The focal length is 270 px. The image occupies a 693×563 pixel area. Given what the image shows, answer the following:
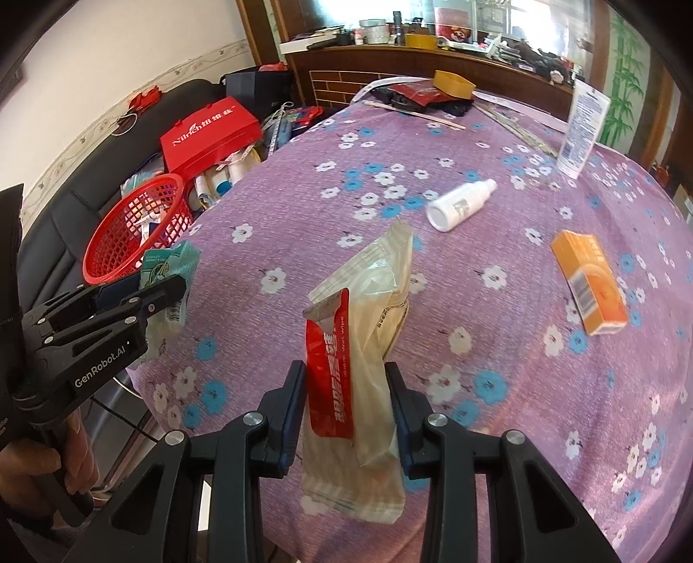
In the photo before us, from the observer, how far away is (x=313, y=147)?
1.089 ft

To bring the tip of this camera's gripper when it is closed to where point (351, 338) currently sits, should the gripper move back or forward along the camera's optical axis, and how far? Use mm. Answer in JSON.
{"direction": "back", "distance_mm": 29}

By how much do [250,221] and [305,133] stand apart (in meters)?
0.201

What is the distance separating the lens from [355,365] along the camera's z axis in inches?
3.82

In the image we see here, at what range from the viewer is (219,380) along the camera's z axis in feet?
0.593

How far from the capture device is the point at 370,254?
0.412 feet

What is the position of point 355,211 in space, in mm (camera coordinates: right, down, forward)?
(13, -88, 257)

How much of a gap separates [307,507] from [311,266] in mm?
188

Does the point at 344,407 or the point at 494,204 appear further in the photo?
the point at 494,204

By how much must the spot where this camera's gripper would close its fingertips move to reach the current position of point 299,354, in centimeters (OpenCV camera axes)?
(-3.3, 0.4, 6.1)

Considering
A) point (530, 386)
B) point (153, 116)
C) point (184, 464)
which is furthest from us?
point (153, 116)

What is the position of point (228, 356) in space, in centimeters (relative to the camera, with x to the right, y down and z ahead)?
(-8.9, 4.5, 19.2)

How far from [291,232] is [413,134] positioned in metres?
0.255

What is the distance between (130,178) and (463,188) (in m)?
1.187

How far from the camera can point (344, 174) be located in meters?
0.294

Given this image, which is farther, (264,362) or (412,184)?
(412,184)

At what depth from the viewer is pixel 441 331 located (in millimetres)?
184

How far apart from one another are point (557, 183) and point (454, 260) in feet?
0.768

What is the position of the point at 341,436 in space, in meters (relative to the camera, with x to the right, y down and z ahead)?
(0.000, 0.055, 0.096)

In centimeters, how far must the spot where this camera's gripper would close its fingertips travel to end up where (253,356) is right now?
9.3

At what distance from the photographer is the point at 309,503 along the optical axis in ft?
0.426

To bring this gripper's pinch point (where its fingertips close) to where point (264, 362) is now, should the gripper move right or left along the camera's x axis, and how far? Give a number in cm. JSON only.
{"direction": "left", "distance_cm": 5.9}

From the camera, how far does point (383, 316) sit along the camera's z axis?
10.8cm

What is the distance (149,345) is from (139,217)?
0.348 metres

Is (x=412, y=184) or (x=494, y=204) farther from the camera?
(x=412, y=184)

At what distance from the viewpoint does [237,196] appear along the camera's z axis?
0.979 feet

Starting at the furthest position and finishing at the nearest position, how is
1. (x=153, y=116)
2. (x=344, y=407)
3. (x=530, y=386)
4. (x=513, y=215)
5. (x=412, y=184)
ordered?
(x=153, y=116), (x=412, y=184), (x=513, y=215), (x=530, y=386), (x=344, y=407)
